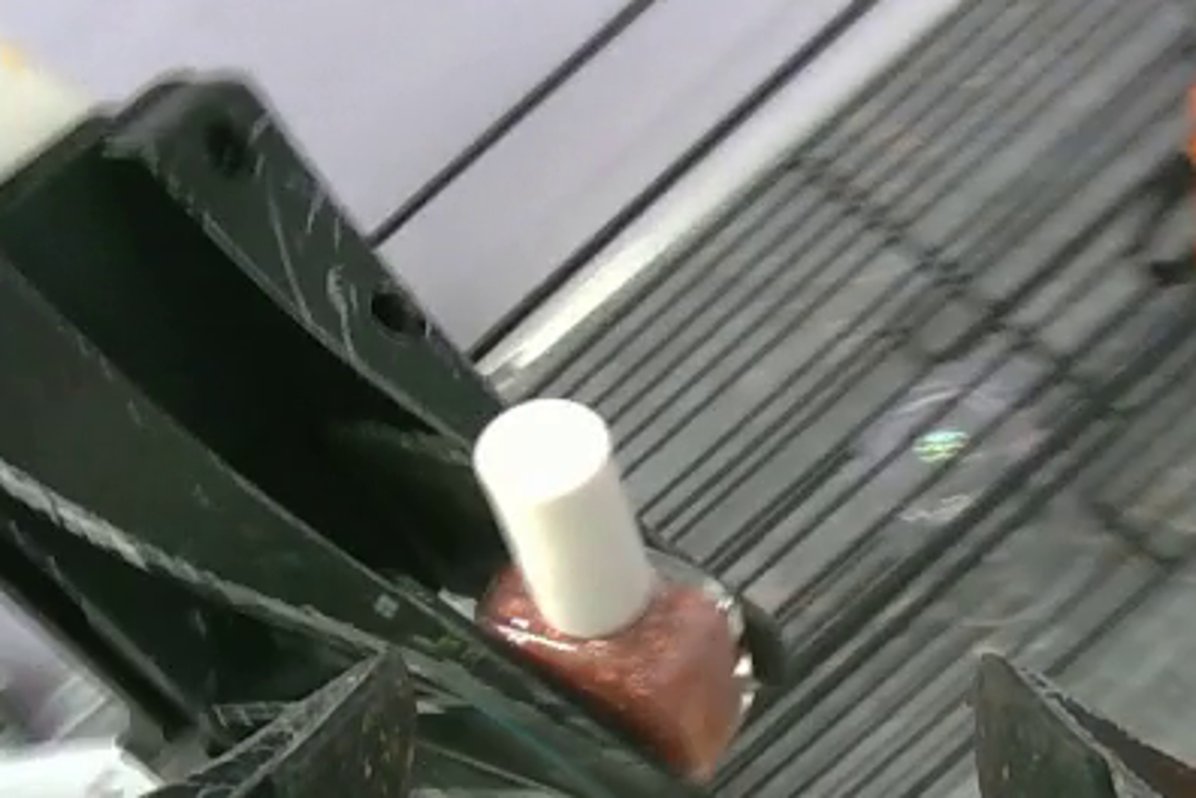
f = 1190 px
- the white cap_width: 17 mm
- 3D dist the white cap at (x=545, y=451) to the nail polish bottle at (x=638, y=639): 33 mm
